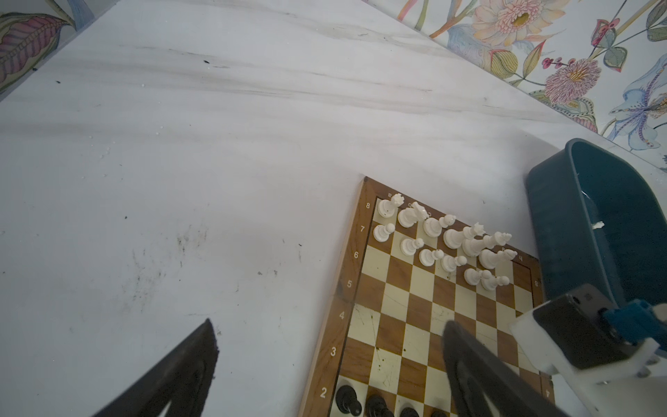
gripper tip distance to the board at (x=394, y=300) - 13.7 cm
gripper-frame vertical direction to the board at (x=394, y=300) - down
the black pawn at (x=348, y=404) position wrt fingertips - 1.4 cm right, then 10.9 cm down, then 2.8 cm forward
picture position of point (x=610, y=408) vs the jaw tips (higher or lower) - lower
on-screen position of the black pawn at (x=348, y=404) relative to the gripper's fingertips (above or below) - below
